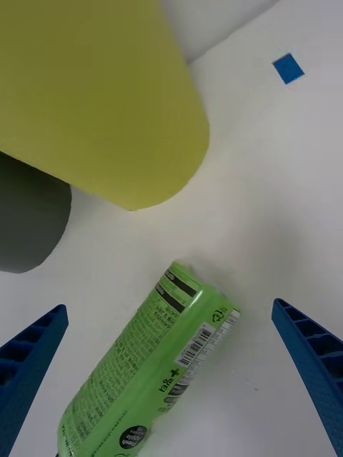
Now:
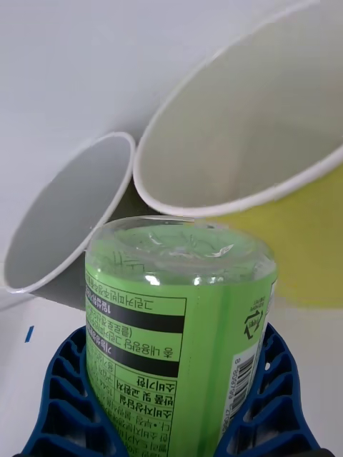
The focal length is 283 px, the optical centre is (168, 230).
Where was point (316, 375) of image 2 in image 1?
[140, 266]
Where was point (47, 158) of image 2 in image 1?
out of view
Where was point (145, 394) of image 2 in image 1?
moved
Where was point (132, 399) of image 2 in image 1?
moved
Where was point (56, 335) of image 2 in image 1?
out of view
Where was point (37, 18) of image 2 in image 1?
out of view
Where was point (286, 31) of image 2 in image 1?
out of view
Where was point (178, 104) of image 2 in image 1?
out of view
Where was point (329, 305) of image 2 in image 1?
[146, 198]
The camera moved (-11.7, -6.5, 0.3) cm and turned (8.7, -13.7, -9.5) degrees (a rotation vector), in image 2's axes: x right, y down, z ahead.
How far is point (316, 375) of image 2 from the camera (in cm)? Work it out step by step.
Same point in image 1: (140, 266)
Lens distortion: small
Without the rotation = (140, 266) rotated by (-8.7, 13.7, 9.5) degrees = (199, 311)
Parallax in x = 199 - 316 = -117 px
Pixels from centre = 199 - 168 = 31 px
Depth = (focal length * move right - pixels from centre * move ahead) / parallax = (283 * (-11.7) - 31 * 0.3) / (-117) = (-3311.1 - 9.3) / (-117) = -3320.4 / (-117) = 28.4 cm
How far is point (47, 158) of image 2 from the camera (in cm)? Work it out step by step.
Same point in image 1: out of view, so can't triangulate
Depth by eye ~ 38.2 cm
